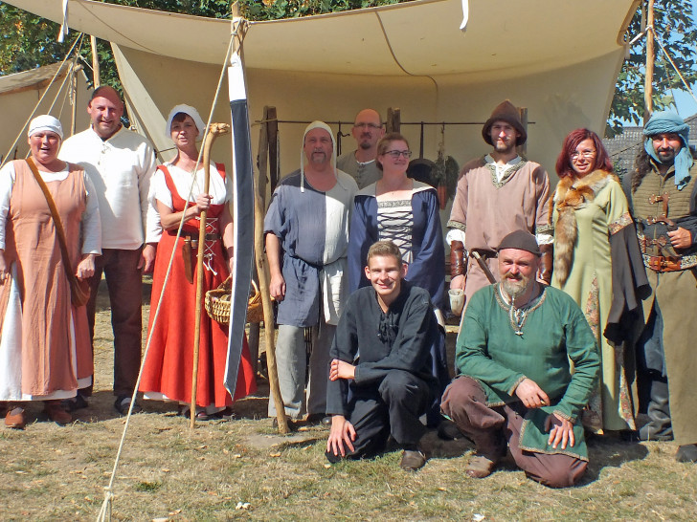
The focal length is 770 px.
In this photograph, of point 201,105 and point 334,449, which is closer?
point 334,449

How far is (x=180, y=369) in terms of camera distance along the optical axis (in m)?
3.94

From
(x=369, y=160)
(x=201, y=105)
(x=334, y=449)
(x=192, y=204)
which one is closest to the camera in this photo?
(x=334, y=449)

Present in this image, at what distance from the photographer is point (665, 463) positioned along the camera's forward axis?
10.9 ft

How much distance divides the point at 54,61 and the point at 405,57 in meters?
7.19

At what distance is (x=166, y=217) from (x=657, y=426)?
2577mm

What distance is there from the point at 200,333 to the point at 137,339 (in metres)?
0.50

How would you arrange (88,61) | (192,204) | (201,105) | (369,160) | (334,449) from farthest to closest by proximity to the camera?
(88,61) → (201,105) → (369,160) → (192,204) → (334,449)

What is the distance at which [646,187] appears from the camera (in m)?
3.62

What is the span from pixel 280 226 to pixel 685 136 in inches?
77.1

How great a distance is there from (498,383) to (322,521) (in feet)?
2.98

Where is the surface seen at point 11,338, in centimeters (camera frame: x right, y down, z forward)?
(-165, 38, 377)

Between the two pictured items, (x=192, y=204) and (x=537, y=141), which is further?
(x=537, y=141)

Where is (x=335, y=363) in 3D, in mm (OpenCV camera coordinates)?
(-56, 447, 3359)

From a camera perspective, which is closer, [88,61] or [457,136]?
[457,136]

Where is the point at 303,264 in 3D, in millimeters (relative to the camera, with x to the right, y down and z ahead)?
(-223, 17, 3867)

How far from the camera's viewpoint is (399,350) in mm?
3328

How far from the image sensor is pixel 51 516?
109 inches

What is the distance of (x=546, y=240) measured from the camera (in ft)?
11.9

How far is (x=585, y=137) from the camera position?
3.57m

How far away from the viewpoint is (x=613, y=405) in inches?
141

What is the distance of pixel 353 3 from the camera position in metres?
8.00

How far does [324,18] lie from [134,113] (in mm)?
2529
